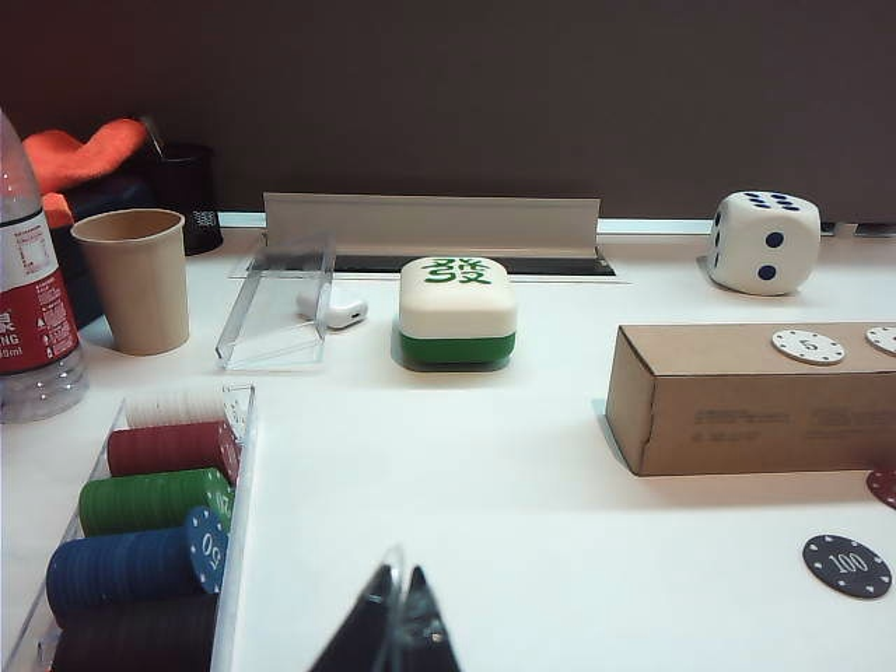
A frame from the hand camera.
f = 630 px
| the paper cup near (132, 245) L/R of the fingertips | left |
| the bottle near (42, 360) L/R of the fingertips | left |
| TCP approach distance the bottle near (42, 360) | 266 millimetres |
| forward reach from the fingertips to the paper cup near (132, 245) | 343 millimetres |
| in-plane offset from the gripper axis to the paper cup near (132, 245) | 216 millimetres left, 76 millimetres down |
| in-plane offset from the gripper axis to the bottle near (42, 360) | 247 millimetres left, 121 millimetres down |
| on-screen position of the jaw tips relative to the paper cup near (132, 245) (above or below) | below |
